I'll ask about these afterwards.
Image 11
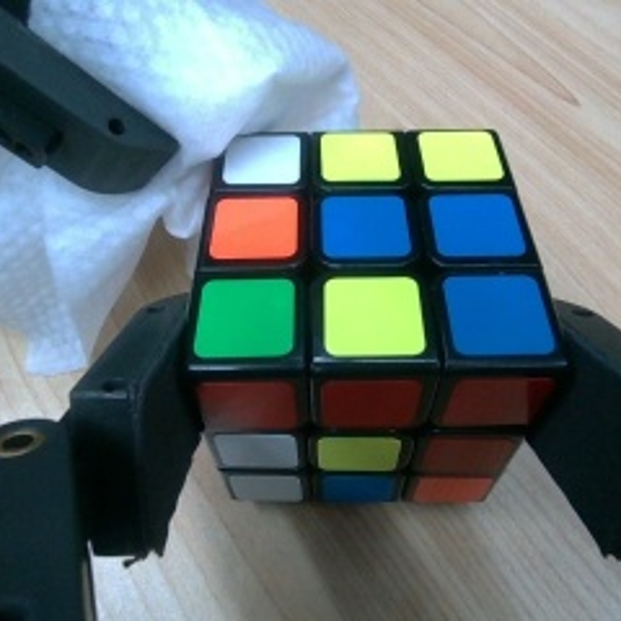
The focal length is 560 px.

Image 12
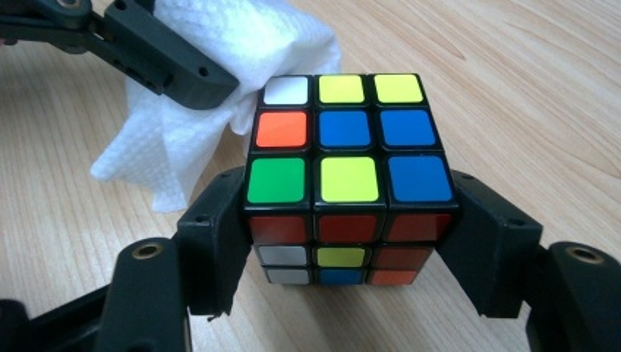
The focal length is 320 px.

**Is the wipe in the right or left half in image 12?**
Left

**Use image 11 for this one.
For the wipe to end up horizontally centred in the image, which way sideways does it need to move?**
Right

